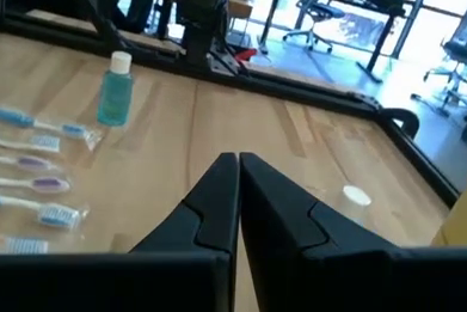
(1) whats the distance to the small blue bottle at pixel (116, 93) from the gripper fingers
A rough figure will do. Use a full sentence.
Solution: The straight-line distance between the gripper tips and the small blue bottle at pixel (116, 93) is 381 mm.
(2) Determine whether the gripper is lined up with the white cap at pixel (121, 57) to a tolerance of 50 mm. Return a boolean.
Solution: false
(3) gripper pushed 700 mm where it points... still short of the white cap at pixel (121, 57)? Return a boolean.
Solution: false
